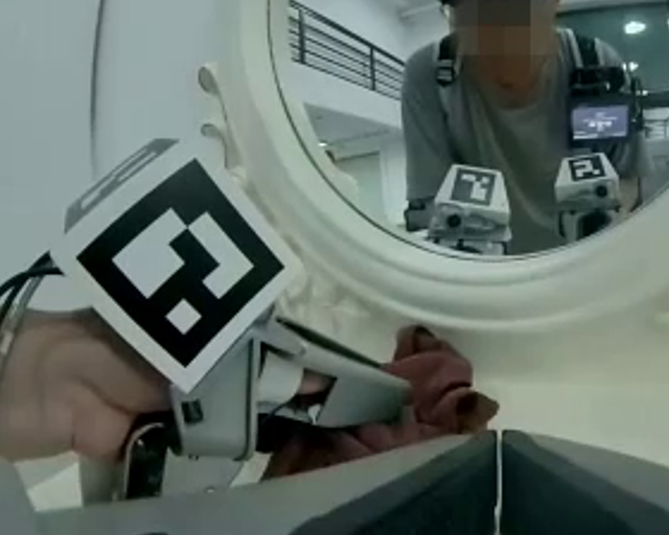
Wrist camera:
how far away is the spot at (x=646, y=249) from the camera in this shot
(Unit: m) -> 0.156 m.
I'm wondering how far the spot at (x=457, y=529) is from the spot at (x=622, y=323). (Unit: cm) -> 18.5 cm.
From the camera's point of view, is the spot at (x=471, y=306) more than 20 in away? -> No.
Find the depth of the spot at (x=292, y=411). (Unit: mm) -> 169 mm.
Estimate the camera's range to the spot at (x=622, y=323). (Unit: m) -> 0.180 m.
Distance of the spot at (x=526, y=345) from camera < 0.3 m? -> Yes.
